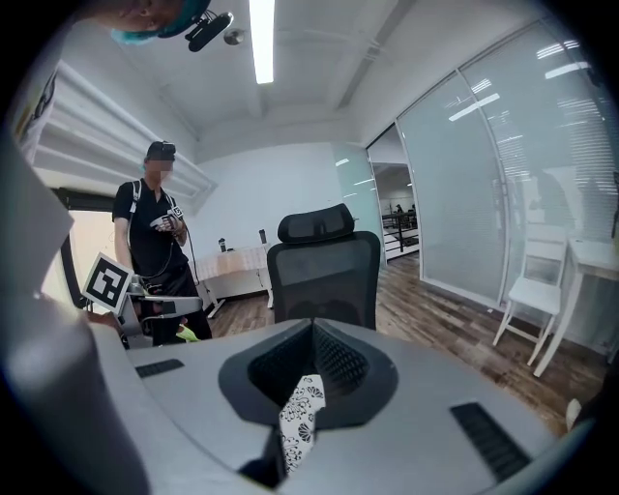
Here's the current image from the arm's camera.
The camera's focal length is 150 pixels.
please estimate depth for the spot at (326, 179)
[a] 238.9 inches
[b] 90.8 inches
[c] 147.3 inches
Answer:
[b]
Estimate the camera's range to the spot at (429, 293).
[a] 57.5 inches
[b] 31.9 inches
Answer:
[a]
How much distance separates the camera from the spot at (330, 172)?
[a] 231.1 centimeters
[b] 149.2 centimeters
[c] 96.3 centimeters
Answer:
[a]
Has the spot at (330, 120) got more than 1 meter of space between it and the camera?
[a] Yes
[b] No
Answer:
[a]
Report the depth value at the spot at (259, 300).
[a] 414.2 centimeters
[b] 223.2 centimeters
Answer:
[b]
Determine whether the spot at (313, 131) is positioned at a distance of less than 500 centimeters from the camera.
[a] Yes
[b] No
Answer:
[a]
